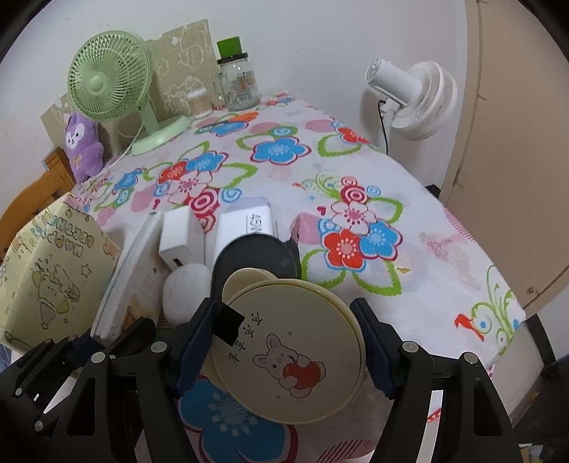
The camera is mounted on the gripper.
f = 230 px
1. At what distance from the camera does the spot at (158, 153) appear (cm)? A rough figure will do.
Roughly 39 cm
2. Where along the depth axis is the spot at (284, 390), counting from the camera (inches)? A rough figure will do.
Roughly 3 in
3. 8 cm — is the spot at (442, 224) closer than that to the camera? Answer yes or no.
No
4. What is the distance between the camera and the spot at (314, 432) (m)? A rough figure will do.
Roughly 0.09 m
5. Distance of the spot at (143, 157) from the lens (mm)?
Roughly 408 mm
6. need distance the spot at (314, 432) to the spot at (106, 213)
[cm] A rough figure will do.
Roughly 38 cm
